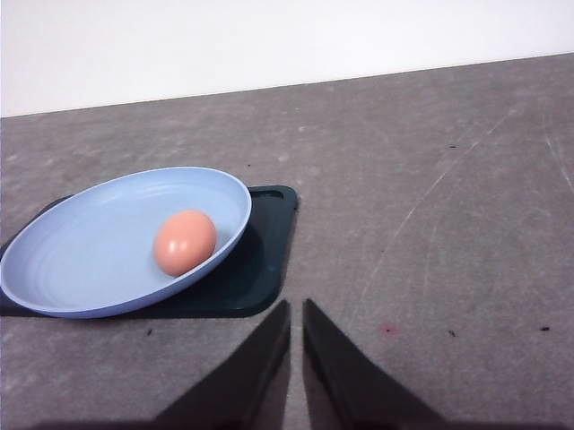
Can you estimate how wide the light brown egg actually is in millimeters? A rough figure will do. 48 mm
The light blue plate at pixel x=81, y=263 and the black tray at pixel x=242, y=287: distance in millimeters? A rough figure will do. 146 mm
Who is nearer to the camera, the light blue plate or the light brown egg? the light brown egg
